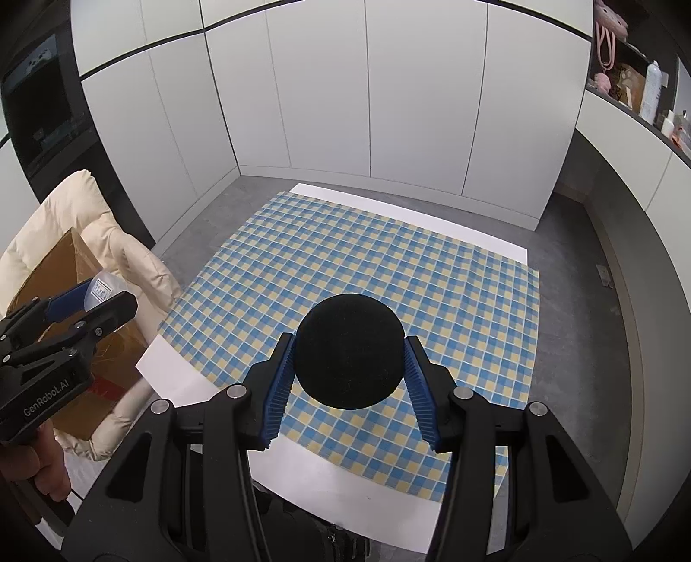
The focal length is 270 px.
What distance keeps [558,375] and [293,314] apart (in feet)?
3.086

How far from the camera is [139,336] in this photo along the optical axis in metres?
0.385

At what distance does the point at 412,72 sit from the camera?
2.705 ft

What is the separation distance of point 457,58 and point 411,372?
112.3 centimetres

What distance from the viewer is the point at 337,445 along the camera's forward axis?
272mm

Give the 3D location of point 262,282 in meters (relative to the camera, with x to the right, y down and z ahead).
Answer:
(-0.142, 0.017, 0.438)

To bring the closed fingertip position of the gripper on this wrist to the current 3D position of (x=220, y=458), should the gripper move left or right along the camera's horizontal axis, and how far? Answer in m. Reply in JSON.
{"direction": "left", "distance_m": 0.031}

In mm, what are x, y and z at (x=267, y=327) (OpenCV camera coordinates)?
(-118, 81, 382)

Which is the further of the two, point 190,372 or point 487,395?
point 190,372

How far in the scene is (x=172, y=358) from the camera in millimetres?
348

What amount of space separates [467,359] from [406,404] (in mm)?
109

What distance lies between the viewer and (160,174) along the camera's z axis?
1.033m

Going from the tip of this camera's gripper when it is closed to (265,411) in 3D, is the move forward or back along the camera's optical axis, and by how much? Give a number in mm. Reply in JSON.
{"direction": "back", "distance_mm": 60}

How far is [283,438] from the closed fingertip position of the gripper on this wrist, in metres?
0.240

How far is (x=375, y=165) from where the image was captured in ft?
4.087

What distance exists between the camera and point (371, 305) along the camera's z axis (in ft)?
0.392

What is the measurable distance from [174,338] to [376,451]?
1.178 feet

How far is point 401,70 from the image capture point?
83.0 centimetres

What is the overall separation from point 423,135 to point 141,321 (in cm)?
120.9

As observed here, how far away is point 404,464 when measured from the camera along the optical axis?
250 mm

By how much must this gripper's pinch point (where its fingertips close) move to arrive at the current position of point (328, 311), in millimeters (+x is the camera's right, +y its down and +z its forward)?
(-9, -19, -11)

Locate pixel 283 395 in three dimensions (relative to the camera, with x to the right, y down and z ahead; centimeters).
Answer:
(-2.4, 4.7, 9.3)

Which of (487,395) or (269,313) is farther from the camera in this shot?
(269,313)

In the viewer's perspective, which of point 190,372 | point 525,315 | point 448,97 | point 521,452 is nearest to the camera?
point 521,452

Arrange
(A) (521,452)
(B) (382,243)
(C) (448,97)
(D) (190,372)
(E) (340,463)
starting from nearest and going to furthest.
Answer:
(A) (521,452), (E) (340,463), (D) (190,372), (B) (382,243), (C) (448,97)

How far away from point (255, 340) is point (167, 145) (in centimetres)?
124.7

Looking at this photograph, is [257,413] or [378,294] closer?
[257,413]
